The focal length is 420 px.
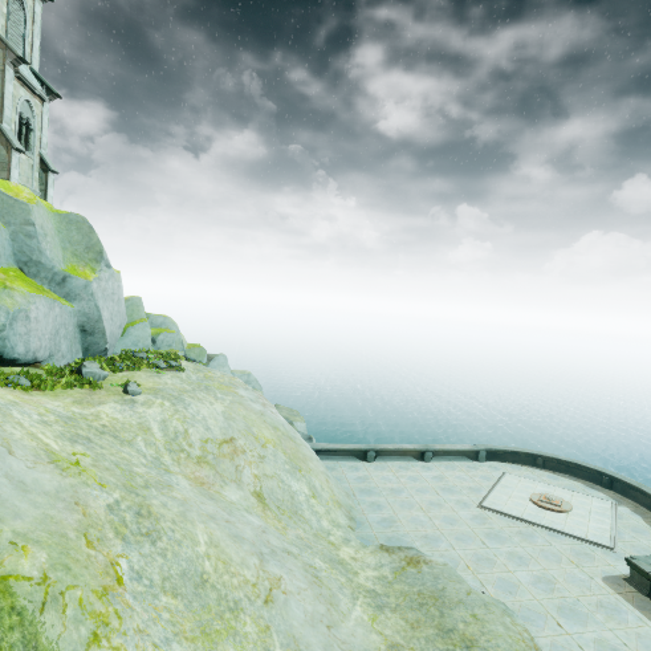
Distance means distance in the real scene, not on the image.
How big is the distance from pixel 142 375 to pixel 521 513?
734 inches

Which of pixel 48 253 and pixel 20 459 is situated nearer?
pixel 20 459

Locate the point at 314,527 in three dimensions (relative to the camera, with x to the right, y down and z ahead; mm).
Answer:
(-361, 7725, 16409)

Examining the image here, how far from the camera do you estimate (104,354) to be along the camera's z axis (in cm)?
2051

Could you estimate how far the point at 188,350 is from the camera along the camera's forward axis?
2793 cm

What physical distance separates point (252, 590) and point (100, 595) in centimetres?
415

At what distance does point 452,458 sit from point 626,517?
9286mm

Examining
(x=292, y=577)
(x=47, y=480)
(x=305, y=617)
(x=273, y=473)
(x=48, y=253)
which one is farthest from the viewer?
(x=48, y=253)

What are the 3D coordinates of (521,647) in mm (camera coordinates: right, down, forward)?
(5481, 8953, 11683)

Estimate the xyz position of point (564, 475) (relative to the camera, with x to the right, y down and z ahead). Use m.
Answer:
(14.71, 9.20, 25.55)

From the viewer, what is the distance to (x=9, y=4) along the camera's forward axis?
2412cm

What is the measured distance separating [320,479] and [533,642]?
380 inches

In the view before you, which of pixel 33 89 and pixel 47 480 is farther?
pixel 33 89

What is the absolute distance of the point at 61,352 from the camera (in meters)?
18.4

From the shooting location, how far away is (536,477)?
24.8 metres

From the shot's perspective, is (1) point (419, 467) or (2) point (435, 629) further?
(1) point (419, 467)

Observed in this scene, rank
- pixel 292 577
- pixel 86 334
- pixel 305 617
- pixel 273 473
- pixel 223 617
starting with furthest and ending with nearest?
1. pixel 86 334
2. pixel 273 473
3. pixel 292 577
4. pixel 305 617
5. pixel 223 617

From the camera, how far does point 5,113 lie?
23283mm

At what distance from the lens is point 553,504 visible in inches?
820

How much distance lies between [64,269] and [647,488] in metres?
30.8

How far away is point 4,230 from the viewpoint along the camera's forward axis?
17.6m

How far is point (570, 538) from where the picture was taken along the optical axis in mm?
18186

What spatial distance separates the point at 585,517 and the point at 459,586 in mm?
10130
